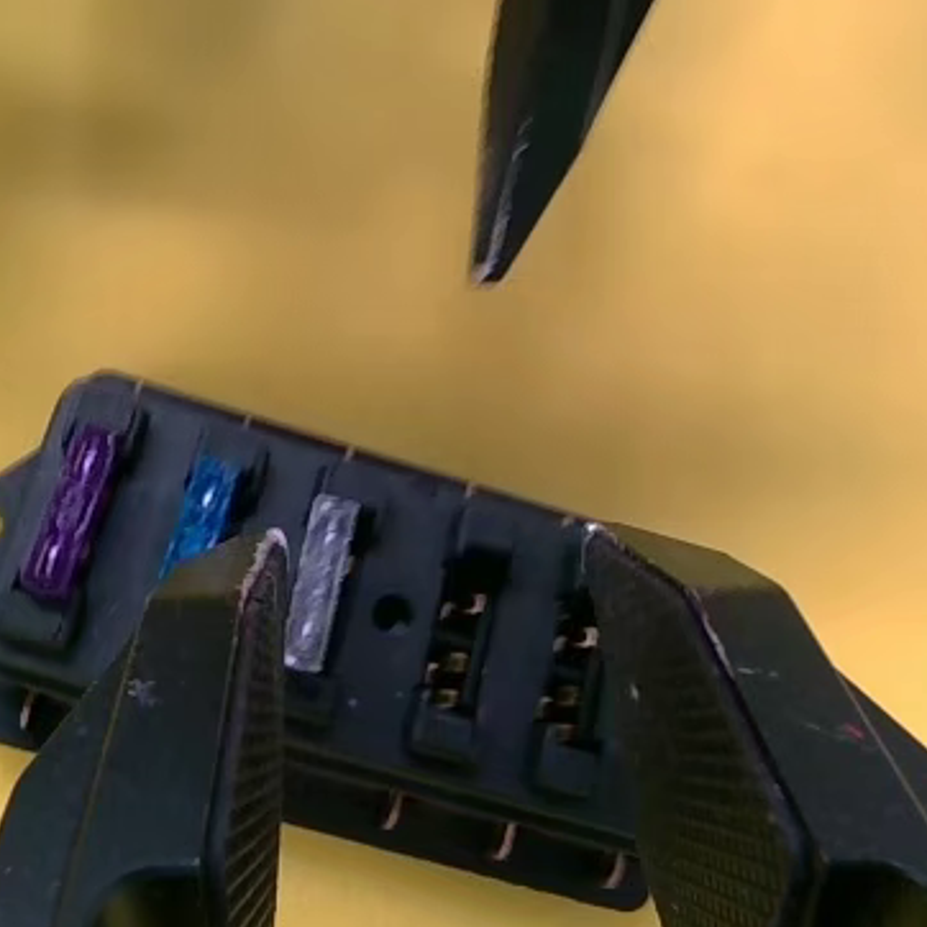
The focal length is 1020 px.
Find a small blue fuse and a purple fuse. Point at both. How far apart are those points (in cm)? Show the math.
Small blue fuse: pixel (329, 539), depth ≈ 13.1 cm
Purple fuse: pixel (60, 551), depth ≈ 12.5 cm
Offset in the image plane ≈ 3.3 cm
Depth offset = 13.1 - 12.5 = 0.6 cm
Straight-line distance = √(offset in the image plane² + depth offset²) = √(3.3² + 0.6²) = 3.4 cm
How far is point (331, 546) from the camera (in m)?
0.131
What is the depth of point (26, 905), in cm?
5.7
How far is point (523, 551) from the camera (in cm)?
13.6
